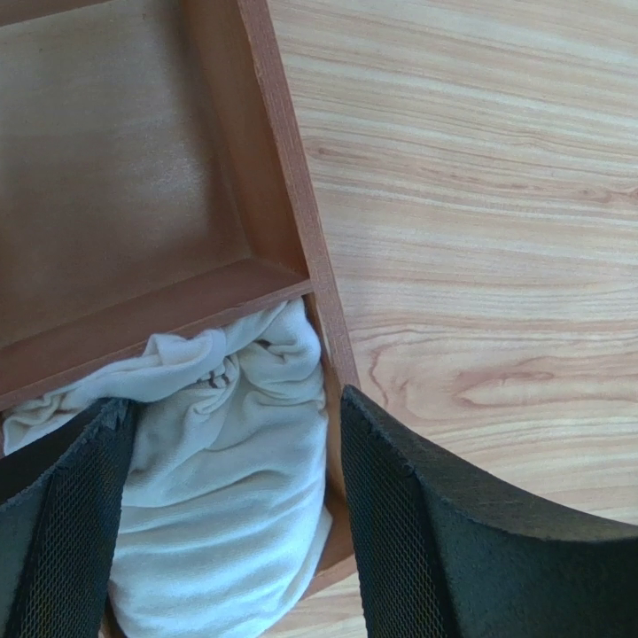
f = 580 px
**Follow the gripper's pointing line: does it get within 20 mm of the brown wooden tray @ x=279, y=160? Answer in JSON.**
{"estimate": false}

**Tell me the sideways distance I'd have to cover to line up with the cream-beige rolled underwear @ x=230, y=492. [millimeters] Answer in JSON. Count right as positive.**
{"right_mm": -1}

**How far forward until the jaws are level with the brown wooden tray @ x=279, y=160? [millimeters] Answer in JSON.**
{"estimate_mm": 43}

